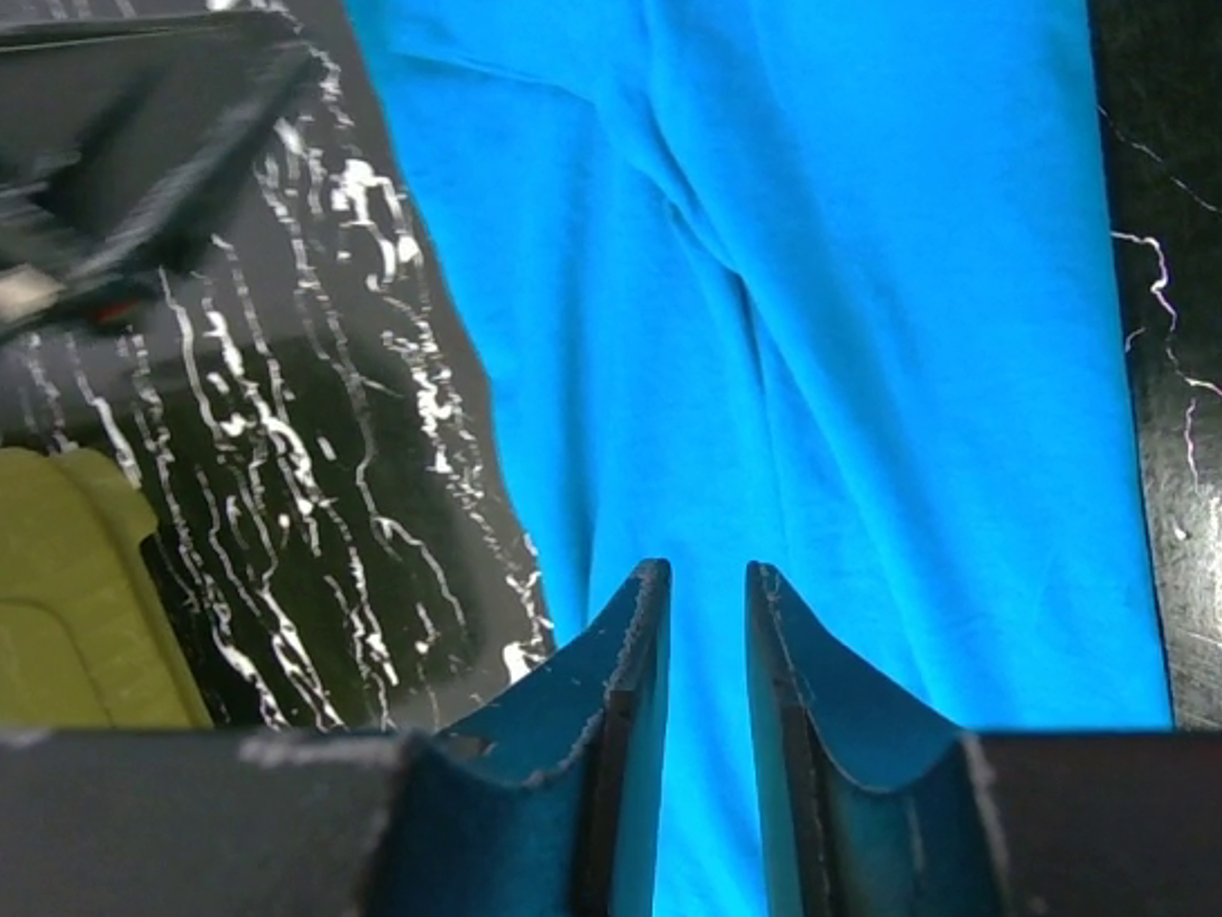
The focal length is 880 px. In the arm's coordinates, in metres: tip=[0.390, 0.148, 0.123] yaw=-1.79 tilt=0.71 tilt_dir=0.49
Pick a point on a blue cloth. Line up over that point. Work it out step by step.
Blue cloth: at (754, 178)
Going straight down, the gripper lands at: (898, 423)
Gap right in the image ≈ -0.038 m
Gap up in the image ≈ 0.061 m
Image right, in the arm's axes = (cos(yaw), sin(yaw)) = (cos(-1.79), sin(-1.79)) = (-0.217, -0.976)
Image up, in the arm's axes = (-sin(yaw), cos(yaw)) = (0.976, -0.217)
Move = gap right · image right + gap up · image up = -0.038 · (-0.217, -0.976) + 0.061 · (0.976, -0.217) = (0.068, 0.024) m
Target = tip + move = (0.390, 0.148) + (0.068, 0.024) = (0.458, 0.172) m
Length of the move = √(0.068² + 0.024²) = 0.072 m
Lined up before the move (within 0.02 m)? 0.072 ≥ 0.02, so no
